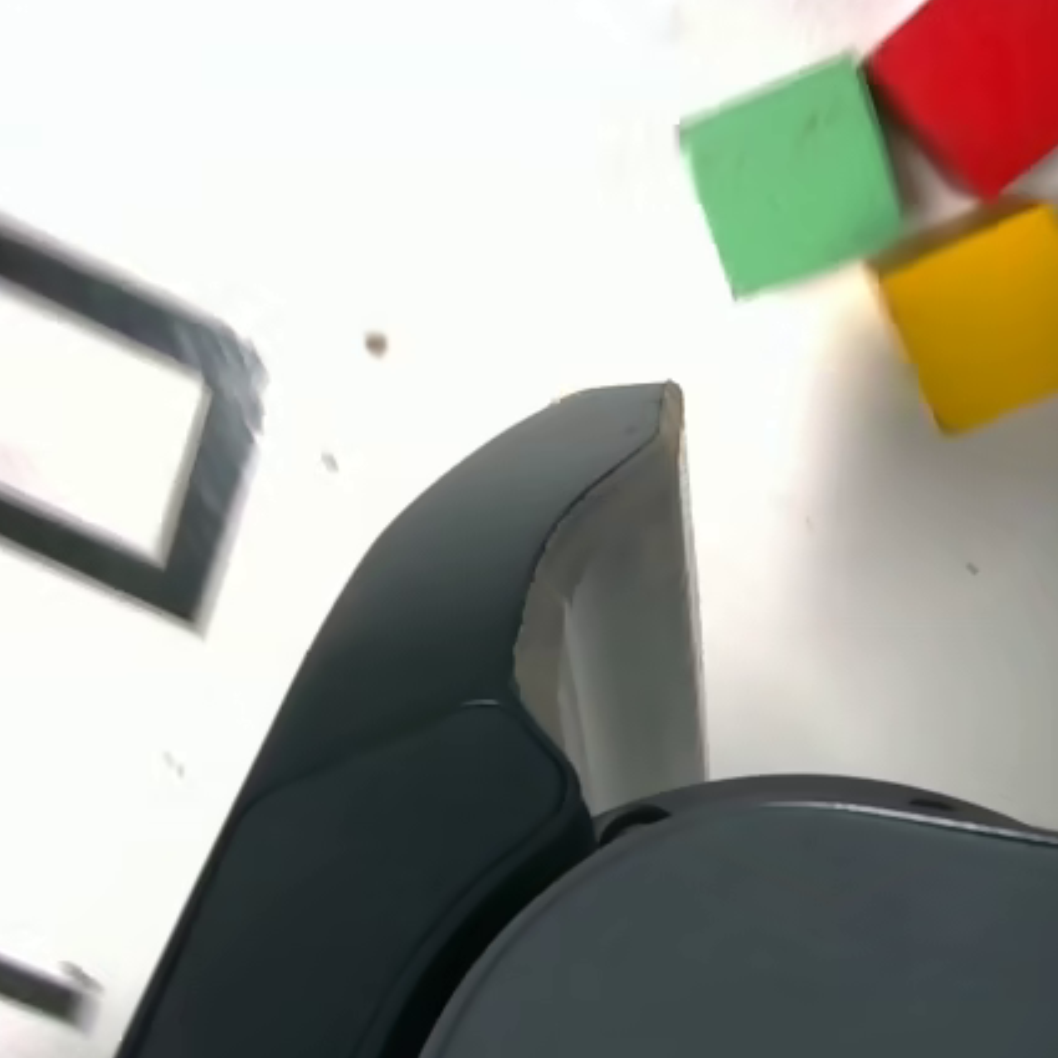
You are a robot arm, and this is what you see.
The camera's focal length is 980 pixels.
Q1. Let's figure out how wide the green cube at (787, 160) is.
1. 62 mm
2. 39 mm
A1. 2.

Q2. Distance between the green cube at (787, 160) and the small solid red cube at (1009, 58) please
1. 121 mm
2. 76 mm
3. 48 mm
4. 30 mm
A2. 3.

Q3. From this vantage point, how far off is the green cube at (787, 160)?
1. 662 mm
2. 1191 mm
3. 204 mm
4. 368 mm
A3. 3.

